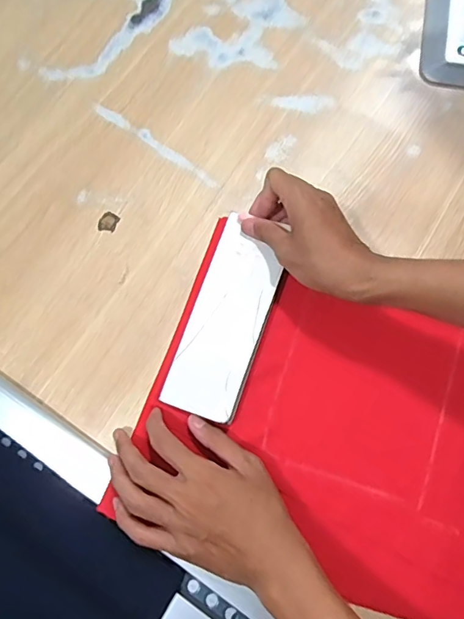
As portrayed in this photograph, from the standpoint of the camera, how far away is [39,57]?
1.935 ft

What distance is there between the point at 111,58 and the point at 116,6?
8.4 cm

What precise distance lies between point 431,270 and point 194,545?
0.296m

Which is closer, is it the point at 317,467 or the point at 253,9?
the point at 317,467

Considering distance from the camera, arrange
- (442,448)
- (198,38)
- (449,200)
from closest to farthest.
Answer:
(442,448) → (449,200) → (198,38)

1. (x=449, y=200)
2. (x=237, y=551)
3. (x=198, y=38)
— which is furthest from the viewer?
(x=198, y=38)

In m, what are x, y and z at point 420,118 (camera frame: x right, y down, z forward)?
(0.212, -0.215, 0.546)

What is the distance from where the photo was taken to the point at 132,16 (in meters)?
0.607

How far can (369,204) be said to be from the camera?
52.7 cm

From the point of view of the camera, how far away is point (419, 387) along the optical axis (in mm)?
473

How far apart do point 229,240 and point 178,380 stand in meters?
0.154

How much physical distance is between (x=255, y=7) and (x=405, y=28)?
0.186m

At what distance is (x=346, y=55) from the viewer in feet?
1.929

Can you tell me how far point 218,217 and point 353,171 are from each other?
0.516ft

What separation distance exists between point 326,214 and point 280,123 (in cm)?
18.7

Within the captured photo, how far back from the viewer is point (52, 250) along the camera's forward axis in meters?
0.523

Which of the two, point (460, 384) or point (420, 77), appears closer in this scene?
point (460, 384)

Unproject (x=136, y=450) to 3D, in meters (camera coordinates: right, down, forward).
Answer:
(-0.085, 0.125, 0.430)

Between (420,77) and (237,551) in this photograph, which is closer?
(237,551)

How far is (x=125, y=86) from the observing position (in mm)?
576

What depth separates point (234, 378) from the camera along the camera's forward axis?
0.467 meters

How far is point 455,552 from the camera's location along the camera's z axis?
0.432 metres

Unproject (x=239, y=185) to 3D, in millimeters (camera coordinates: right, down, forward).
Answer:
(8, -138, 541)
